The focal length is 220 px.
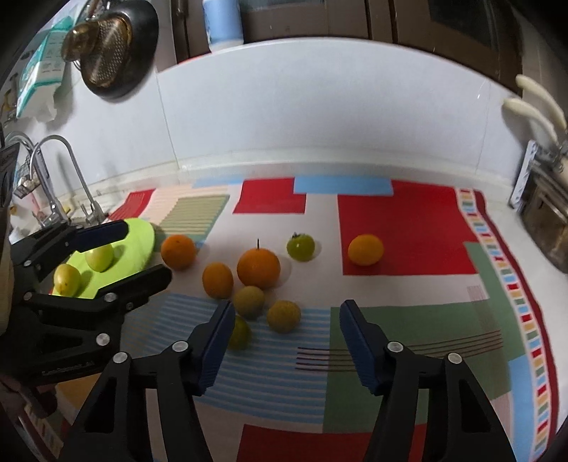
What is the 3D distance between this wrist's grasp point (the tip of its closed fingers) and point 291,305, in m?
0.043

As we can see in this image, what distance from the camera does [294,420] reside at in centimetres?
11.7

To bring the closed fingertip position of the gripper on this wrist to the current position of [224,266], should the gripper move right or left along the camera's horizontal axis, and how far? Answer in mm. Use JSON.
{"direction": "left", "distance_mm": 60}

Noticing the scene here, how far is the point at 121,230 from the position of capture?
15.1cm

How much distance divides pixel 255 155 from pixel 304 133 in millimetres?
91

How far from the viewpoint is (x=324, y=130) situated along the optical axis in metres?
0.308

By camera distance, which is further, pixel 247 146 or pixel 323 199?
pixel 247 146

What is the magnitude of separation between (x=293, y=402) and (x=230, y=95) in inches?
15.48

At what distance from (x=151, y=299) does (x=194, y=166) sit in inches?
10.69

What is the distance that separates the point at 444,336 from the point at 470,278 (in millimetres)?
91

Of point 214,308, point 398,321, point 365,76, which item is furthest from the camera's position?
point 365,76

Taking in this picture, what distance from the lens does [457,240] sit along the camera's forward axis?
229 millimetres

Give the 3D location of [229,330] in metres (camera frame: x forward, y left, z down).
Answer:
(0.102, 0.029, 0.043)

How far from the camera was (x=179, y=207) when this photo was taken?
0.341m

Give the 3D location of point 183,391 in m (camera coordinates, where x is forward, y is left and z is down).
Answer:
(0.050, 0.032, 0.045)

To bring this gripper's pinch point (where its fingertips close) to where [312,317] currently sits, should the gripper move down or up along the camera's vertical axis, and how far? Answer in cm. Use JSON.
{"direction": "down", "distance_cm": 2.7}

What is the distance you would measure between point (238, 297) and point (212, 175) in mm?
273

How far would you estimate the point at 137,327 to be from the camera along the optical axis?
175 mm

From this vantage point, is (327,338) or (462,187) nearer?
(327,338)

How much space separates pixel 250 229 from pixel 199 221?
0.086m

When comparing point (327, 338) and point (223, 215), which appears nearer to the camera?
point (327, 338)

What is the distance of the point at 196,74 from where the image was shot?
25.2 cm

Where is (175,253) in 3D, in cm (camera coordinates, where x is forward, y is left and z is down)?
(21.6, 12.1, 0.9)

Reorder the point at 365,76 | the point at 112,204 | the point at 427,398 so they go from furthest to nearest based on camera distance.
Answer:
the point at 112,204 → the point at 365,76 → the point at 427,398

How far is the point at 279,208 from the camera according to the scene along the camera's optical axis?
12.15 inches

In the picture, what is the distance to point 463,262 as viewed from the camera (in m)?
0.203

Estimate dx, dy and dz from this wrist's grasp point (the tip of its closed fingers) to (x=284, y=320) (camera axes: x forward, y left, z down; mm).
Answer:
(34, 3, 22)
